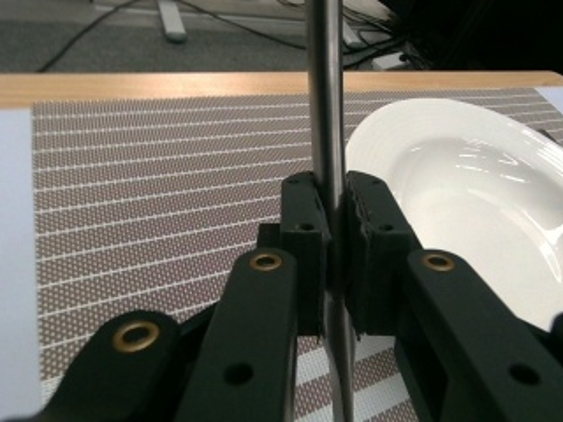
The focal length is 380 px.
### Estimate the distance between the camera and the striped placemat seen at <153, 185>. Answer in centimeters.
roughly 20.4 centimeters

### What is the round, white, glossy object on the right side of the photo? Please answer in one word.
Plate

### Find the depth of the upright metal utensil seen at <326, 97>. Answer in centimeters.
roughly 9.2 centimeters

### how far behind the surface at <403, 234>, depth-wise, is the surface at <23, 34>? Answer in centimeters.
roughly 113.3 centimeters

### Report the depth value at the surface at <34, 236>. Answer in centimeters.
roughly 17.3 centimeters

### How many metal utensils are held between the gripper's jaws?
One utensil

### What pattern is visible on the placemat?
Light stripes

